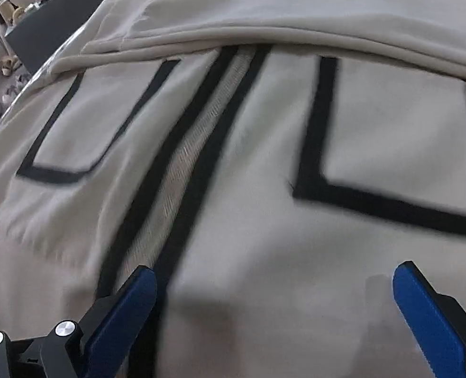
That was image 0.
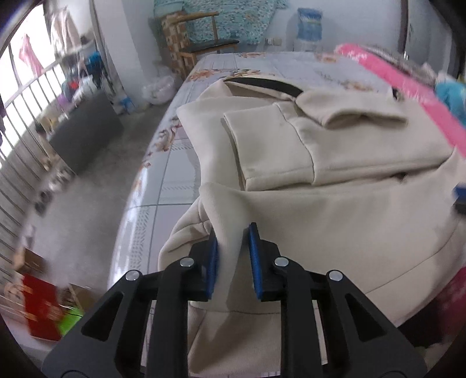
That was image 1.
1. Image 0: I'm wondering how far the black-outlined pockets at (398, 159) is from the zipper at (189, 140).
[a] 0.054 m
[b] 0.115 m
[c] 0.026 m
[b]
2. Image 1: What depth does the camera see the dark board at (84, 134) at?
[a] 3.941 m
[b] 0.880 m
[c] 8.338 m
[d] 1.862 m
[b]
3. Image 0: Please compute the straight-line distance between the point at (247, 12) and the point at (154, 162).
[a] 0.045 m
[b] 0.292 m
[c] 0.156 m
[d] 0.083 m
[c]
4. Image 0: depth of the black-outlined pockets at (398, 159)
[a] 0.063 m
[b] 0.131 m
[b]
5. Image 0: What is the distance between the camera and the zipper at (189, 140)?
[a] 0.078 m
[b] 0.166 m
[b]
